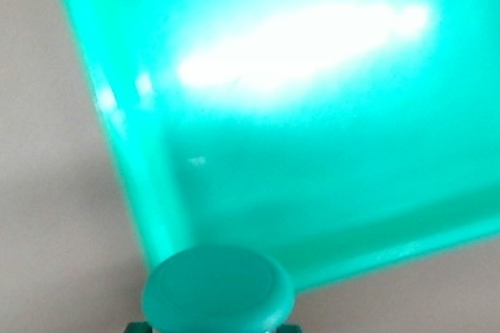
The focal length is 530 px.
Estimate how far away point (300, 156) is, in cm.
29.1
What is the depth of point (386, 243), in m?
0.278
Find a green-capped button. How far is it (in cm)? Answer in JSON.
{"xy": [213, 298], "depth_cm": 12.7}
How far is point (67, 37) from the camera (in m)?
0.286
